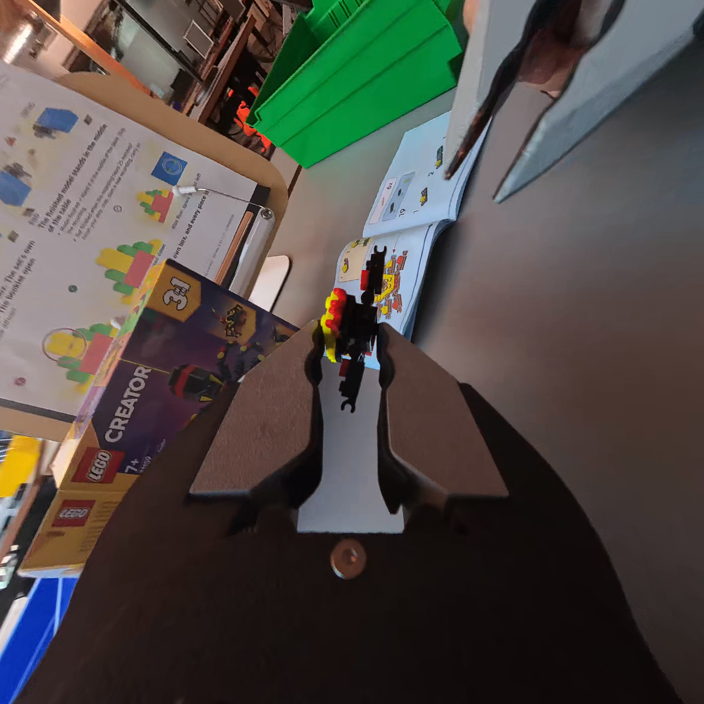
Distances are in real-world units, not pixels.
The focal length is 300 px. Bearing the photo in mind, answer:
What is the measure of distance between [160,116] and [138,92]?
30 millimetres

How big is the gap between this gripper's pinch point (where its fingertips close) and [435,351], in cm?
7.7

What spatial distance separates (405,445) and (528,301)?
0.144 m

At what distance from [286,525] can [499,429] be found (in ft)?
0.188

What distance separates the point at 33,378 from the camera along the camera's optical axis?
247 mm

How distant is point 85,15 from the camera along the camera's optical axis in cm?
449.8

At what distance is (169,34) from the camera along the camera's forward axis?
4467 millimetres

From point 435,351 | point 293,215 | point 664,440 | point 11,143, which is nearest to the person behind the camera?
point 664,440

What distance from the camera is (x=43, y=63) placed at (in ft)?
14.929

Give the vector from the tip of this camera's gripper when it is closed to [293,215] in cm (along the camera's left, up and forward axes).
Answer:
(8.9, 19.2, 29.4)

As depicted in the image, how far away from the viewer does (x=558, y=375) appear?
150mm

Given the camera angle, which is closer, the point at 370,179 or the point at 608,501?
the point at 608,501

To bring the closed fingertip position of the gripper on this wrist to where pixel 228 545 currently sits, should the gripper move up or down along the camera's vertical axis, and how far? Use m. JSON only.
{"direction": "down", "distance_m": 0.049}

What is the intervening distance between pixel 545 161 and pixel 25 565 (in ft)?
1.050

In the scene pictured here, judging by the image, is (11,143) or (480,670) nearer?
(480,670)

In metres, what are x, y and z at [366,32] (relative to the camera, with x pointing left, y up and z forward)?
(-0.013, 0.290, 0.267)

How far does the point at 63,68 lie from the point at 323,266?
7759 mm

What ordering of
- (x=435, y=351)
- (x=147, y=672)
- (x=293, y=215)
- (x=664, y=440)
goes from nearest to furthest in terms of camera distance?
1. (x=147, y=672)
2. (x=664, y=440)
3. (x=435, y=351)
4. (x=293, y=215)

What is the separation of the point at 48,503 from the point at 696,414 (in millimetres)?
1942

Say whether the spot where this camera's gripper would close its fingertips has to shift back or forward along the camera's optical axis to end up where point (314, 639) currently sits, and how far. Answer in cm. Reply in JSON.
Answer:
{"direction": "back", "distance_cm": 11.1}

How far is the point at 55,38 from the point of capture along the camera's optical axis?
14.992 ft

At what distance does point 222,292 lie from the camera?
23.4cm

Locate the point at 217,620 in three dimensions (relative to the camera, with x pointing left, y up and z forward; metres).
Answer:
(0.020, -0.039, 0.043)

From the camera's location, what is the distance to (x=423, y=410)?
0.084 meters

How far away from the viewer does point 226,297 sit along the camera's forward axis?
0.779 feet

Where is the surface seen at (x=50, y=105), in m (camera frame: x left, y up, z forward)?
(0.282, 0.231, 0.276)

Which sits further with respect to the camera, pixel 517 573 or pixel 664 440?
pixel 664 440
